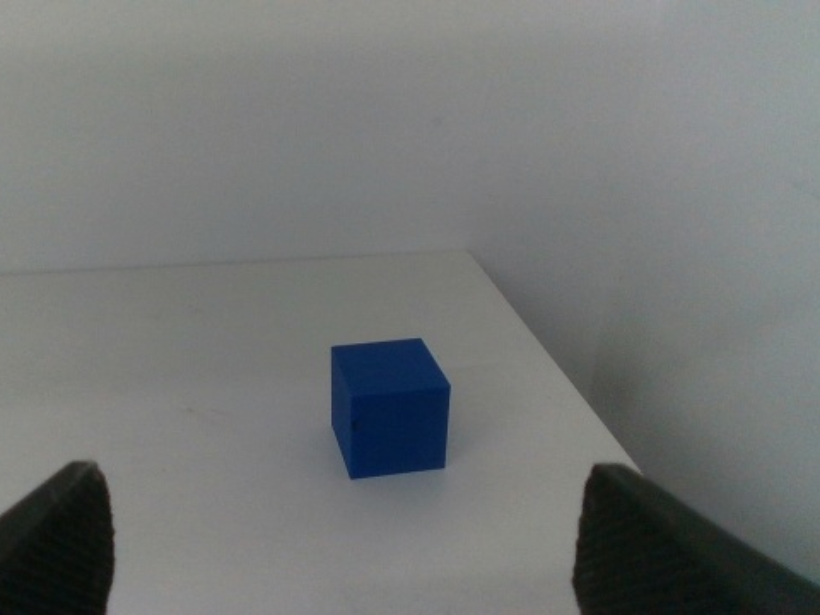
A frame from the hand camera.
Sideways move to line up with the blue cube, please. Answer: I'd say 3.3 cm to the right.
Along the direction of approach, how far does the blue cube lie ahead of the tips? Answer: 24.8 cm ahead.
